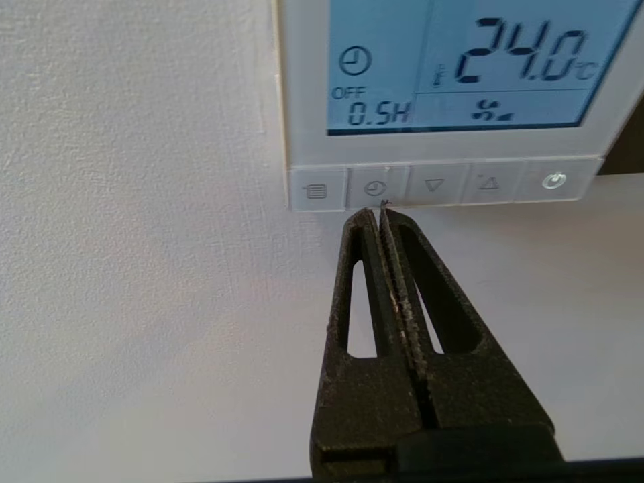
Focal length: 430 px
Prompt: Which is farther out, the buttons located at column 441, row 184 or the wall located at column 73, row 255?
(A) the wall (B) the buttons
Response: A

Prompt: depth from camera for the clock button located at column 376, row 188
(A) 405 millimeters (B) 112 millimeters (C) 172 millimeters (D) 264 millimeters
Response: B

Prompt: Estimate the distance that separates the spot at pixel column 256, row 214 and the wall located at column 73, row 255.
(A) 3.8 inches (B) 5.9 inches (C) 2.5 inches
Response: C

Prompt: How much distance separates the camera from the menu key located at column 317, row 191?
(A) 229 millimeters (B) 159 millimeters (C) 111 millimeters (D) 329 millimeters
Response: C

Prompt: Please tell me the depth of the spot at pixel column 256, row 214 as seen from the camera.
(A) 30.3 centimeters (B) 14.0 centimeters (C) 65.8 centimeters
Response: B

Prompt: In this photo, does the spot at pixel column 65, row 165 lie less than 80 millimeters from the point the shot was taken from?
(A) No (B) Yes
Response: A

